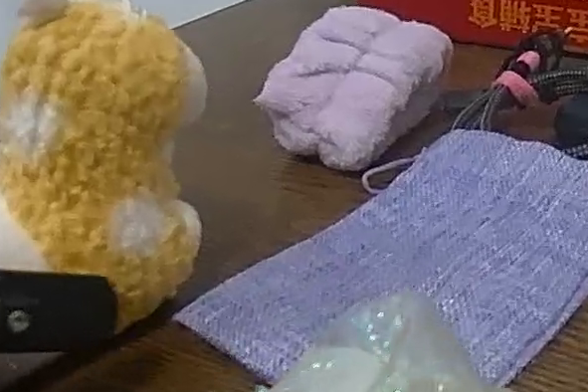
[request] Would the purple cloth at (358, 79) turn out too wide for fingers spreading to 20 centimetres? Yes or no?
[reply] No.
[request] Across the image, toward the purple cloth at (358, 79), which way does the plush toy need to go? Left or right?
[reply] right
[request] Would you say the plush toy is farther from the viewer than the purple cloth at (358, 79), or closer to the viewer?
[reply] closer
